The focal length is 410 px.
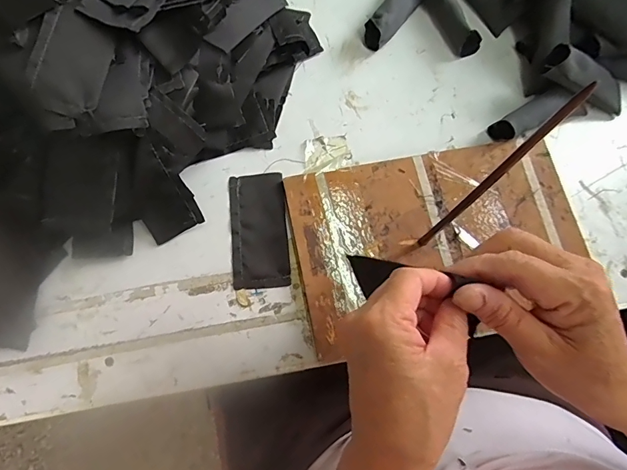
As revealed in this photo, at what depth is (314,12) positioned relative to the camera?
0.482 meters

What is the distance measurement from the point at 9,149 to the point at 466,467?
422 millimetres

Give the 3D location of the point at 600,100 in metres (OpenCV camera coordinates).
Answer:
(0.297, -0.141, 0.455)

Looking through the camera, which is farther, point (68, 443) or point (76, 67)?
point (68, 443)

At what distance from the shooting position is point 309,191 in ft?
1.344

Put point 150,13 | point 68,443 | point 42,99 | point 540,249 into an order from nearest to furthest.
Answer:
point 540,249 → point 42,99 → point 150,13 → point 68,443

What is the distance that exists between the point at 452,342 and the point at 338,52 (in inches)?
14.20

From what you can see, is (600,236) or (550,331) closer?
(550,331)

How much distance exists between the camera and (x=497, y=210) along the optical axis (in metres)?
0.420

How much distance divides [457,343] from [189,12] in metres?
0.348

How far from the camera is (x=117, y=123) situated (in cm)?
32.3

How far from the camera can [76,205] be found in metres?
0.346

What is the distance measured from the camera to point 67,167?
0.336 metres

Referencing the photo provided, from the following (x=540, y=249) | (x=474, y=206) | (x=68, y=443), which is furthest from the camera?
(x=68, y=443)

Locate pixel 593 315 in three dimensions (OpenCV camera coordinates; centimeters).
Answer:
(13.7, 4.0, 21.8)

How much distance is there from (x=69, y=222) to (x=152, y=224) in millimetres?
71

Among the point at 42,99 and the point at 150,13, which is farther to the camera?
the point at 150,13

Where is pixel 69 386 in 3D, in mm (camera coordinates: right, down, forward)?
(-219, 135, 354)

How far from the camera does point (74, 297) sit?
0.371 meters

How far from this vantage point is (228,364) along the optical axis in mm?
369

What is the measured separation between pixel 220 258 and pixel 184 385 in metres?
0.118

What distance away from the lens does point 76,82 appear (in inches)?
12.08

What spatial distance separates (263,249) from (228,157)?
107 millimetres
